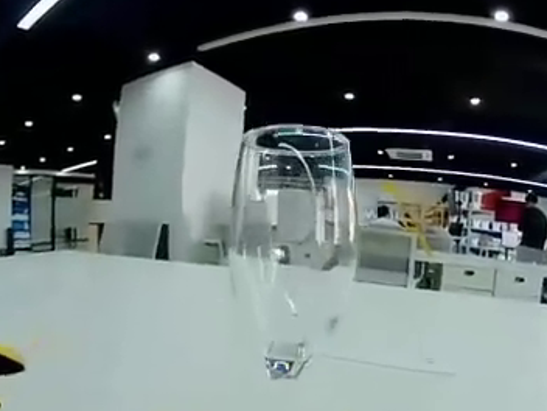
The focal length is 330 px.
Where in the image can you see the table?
[533,407]

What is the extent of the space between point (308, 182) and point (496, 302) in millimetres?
929

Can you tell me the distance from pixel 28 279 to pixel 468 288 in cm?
245.8

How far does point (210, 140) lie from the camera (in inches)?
124.15

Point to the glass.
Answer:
(289, 243)

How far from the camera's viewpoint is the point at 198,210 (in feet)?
9.981

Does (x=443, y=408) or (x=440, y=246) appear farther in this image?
(x=440, y=246)

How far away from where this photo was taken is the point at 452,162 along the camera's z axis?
5106mm

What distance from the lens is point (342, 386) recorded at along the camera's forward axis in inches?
13.11

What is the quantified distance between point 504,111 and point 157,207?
14.801 feet

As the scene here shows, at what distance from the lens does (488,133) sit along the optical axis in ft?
14.477

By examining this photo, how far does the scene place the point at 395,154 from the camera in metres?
5.178

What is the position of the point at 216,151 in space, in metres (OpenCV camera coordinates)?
(-0.558, -0.550, 3.251)

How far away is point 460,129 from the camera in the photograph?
457.5cm

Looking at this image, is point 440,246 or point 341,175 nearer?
point 341,175

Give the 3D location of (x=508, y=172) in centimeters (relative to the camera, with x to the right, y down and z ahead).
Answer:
(421.4, -84.2, 483.8)

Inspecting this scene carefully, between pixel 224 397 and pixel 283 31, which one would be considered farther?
pixel 283 31

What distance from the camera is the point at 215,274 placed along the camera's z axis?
1015mm

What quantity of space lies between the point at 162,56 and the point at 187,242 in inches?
74.50
